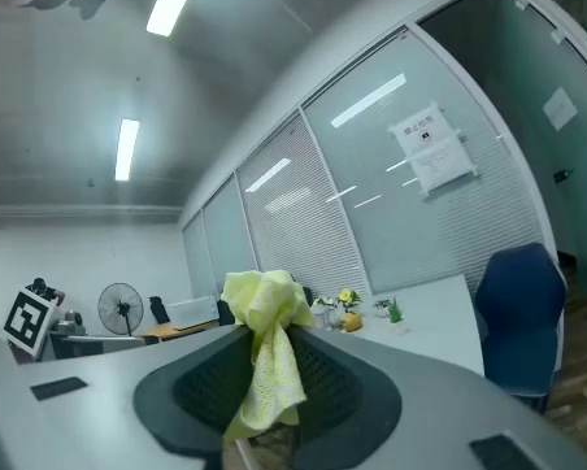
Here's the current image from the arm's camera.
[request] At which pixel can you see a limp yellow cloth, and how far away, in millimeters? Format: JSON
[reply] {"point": [268, 327], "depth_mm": 104}
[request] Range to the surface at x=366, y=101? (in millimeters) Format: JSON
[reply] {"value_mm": 1236}
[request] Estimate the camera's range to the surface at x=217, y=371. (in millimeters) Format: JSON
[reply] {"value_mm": 71}
